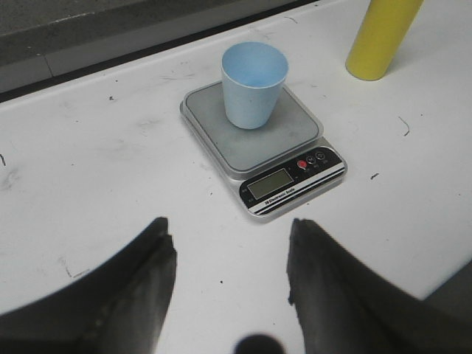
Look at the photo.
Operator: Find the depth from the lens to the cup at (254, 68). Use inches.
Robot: 17.1
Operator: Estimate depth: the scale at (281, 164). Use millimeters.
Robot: 438
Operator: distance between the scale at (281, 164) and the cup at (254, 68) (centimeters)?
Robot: 12.0
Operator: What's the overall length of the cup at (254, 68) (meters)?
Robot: 0.099
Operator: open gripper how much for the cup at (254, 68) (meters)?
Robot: 0.064
